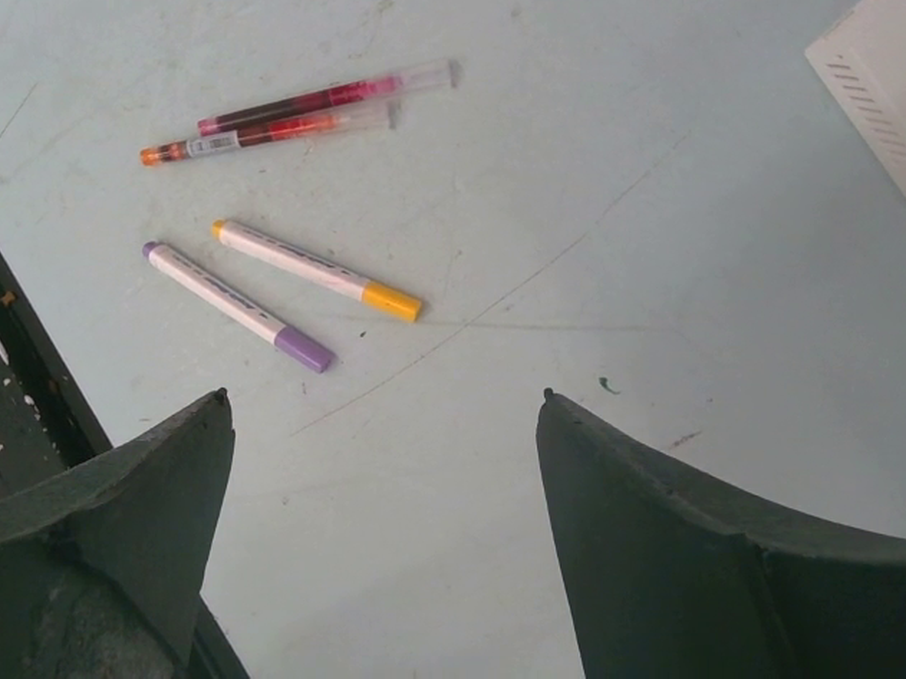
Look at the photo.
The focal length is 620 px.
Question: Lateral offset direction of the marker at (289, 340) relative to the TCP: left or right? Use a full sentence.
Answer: The marker at (289, 340) is positioned to the gripper's left.

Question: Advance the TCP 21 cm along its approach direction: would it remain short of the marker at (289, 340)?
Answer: nope

